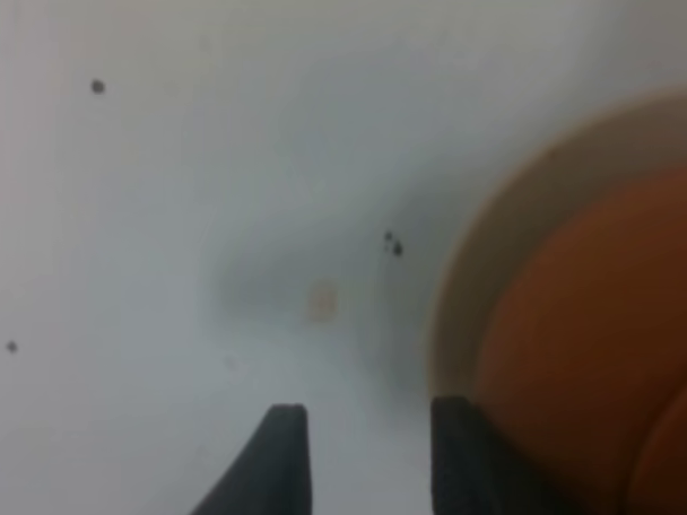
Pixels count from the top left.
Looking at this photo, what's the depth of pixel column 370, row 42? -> 13.2 cm
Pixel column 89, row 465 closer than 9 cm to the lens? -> Nope
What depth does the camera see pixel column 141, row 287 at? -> 14.7 cm
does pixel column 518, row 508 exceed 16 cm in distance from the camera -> Nope
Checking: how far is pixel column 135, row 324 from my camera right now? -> 14.9 cm
